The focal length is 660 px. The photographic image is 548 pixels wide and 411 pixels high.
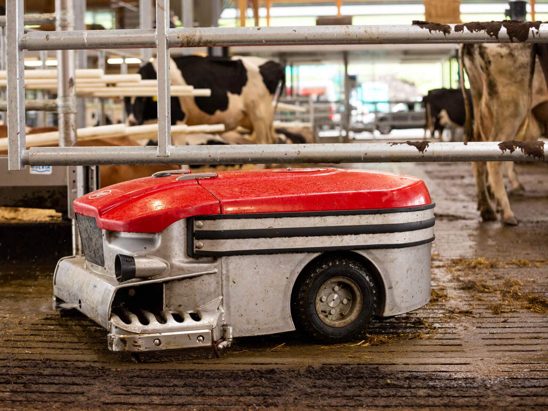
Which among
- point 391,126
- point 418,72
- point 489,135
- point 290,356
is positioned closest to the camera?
point 290,356

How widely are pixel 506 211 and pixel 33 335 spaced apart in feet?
15.7

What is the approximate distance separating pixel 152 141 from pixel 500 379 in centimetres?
710

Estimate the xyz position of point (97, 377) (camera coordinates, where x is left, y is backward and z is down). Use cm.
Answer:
(59, -222, 58)

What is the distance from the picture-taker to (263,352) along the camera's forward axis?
2.53 metres

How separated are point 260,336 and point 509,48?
15.2 feet

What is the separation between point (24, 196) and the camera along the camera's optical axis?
14.1 feet

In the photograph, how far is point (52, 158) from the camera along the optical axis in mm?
2337

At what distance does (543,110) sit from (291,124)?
26.1 ft

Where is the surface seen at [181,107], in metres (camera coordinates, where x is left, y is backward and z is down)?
(1.34, -9.60, -1.42)

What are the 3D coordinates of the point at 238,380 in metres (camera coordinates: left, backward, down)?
(0.12, -2.17, 0.57)

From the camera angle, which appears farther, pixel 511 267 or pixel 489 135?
pixel 489 135

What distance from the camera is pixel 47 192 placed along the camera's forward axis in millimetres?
4273

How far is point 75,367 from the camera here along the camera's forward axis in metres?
2.32

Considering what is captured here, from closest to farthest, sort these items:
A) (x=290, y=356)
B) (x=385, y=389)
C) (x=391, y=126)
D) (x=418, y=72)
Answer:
(x=385, y=389) → (x=290, y=356) → (x=391, y=126) → (x=418, y=72)

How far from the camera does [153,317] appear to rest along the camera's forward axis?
239 cm

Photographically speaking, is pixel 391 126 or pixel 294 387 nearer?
pixel 294 387

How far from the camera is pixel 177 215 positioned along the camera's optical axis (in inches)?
96.4

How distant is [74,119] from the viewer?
417 cm

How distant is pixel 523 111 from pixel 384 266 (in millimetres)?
4211

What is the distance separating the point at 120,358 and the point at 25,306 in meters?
1.07

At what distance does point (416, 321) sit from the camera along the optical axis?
297 cm

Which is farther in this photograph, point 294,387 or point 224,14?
point 224,14
